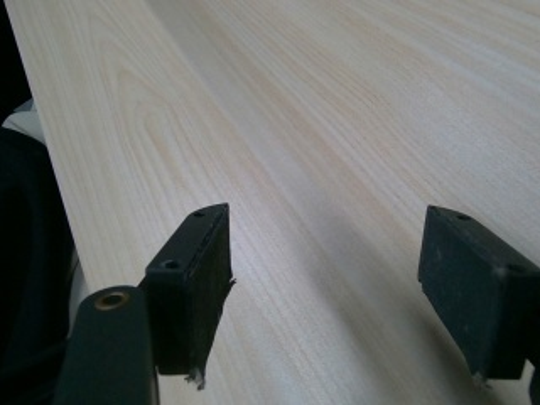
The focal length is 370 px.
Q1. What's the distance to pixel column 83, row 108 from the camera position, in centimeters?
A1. 24.3

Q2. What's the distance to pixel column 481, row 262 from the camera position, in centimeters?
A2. 7.0

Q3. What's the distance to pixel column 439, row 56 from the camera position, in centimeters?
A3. 14.3

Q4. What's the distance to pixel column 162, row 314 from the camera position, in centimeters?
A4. 7.2

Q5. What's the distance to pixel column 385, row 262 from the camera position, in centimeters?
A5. 12.7

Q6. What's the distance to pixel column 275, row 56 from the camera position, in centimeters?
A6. 18.3

